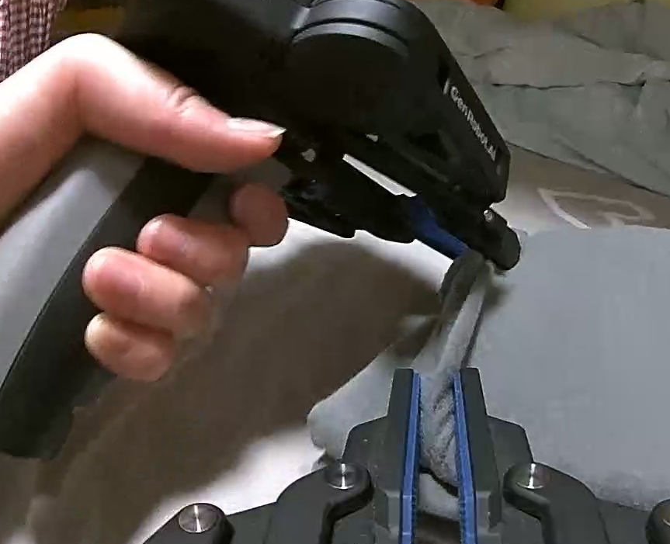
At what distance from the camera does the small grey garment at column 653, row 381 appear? 12.0 cm
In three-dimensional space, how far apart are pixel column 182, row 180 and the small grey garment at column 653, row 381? 14.8 cm
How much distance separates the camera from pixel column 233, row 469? 13.6 cm
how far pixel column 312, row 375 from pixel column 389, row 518 10.6 cm
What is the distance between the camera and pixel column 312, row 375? 17.7 cm
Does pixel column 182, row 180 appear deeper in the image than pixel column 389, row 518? yep
